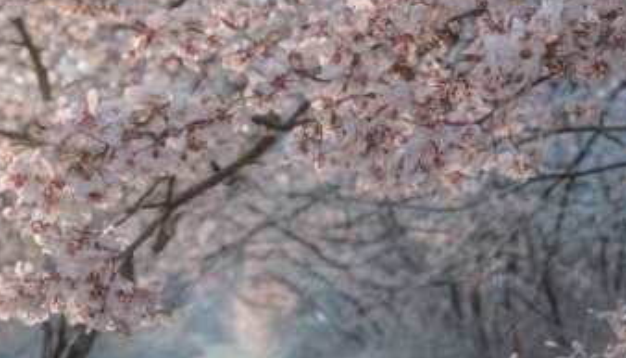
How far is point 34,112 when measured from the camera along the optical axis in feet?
25.1

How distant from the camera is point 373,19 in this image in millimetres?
2660

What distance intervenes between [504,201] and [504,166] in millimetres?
3811

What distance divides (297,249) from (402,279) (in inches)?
73.0

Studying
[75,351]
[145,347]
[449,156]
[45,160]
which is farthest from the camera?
[145,347]

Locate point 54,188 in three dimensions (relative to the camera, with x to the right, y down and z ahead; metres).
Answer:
(-0.89, 0.03, 2.62)

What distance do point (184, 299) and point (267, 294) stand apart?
5.16 meters

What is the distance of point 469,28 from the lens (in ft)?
10.7

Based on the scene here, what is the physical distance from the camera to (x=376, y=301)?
11318 mm

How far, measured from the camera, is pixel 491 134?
3.08m

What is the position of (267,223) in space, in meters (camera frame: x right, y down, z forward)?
(-0.38, 0.37, 6.48)

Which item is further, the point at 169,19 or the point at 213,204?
the point at 213,204

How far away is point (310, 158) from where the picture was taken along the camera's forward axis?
2947 mm

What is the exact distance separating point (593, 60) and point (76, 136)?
1820 millimetres

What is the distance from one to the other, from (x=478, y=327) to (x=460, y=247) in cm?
154

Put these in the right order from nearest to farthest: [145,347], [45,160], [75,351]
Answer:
[45,160] < [75,351] < [145,347]

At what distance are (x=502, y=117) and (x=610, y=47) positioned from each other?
0.44 meters

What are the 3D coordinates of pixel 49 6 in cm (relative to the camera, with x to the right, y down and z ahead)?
(-207, -135, 590)

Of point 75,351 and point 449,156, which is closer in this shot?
point 449,156

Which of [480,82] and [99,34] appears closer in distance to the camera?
[480,82]

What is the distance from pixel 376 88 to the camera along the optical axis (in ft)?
8.58

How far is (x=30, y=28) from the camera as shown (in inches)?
290

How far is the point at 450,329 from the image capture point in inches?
373
